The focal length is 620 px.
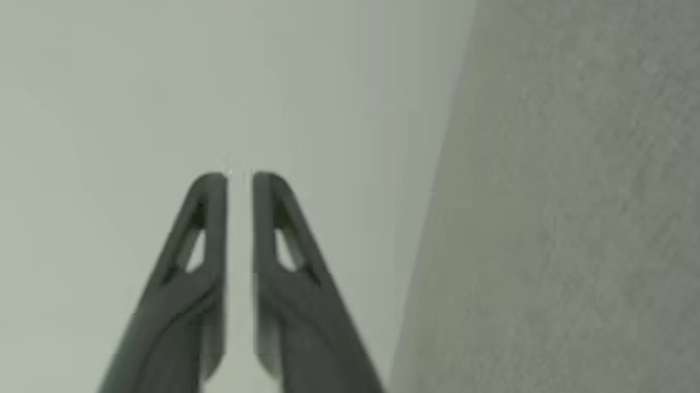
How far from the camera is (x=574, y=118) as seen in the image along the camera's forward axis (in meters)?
0.263

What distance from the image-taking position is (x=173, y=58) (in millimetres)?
580

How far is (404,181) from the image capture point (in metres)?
0.712

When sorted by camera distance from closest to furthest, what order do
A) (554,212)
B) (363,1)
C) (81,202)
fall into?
(554,212) < (363,1) < (81,202)

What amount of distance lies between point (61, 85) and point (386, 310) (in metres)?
0.493

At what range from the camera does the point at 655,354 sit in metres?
0.221

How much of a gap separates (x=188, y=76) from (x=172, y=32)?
0.050 m

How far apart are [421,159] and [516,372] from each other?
392 millimetres

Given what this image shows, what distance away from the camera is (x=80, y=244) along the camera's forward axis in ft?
2.341

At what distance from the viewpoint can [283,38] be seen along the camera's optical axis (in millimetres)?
582

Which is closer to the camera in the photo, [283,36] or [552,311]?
[552,311]

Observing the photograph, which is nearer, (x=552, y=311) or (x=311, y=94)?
(x=552, y=311)

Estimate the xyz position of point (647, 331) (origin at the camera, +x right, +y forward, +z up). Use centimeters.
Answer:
(9.6, 22.5, -4.4)

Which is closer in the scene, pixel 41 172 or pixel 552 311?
pixel 552 311

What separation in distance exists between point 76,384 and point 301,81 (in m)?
0.591

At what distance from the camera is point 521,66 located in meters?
0.307

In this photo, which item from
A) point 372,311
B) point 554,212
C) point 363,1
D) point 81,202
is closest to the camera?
point 554,212

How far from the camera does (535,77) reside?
0.966 ft

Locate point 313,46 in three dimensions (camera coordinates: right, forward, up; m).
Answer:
(-0.034, 0.591, 0.145)

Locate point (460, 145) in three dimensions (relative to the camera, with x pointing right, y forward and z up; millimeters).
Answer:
(66, 396, 32)

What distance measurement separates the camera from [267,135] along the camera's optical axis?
650 millimetres

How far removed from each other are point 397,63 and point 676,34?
1.383ft

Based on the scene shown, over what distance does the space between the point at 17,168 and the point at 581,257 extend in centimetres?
59.0
